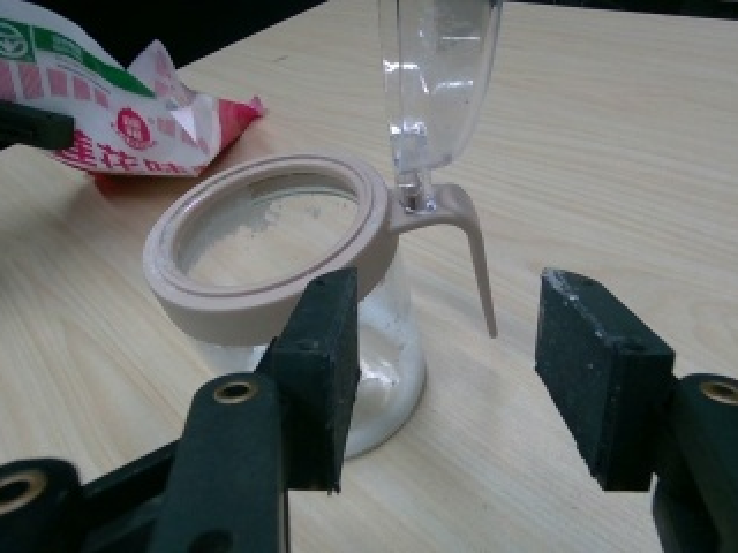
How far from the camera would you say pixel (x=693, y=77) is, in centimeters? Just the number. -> 35.3
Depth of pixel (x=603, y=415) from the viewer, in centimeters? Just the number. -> 7.2
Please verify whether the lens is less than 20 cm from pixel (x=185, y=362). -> no
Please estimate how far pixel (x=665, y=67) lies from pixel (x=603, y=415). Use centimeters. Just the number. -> 40.2
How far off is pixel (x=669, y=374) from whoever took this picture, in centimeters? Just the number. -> 6.7
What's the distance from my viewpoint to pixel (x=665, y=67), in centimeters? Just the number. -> 37.1
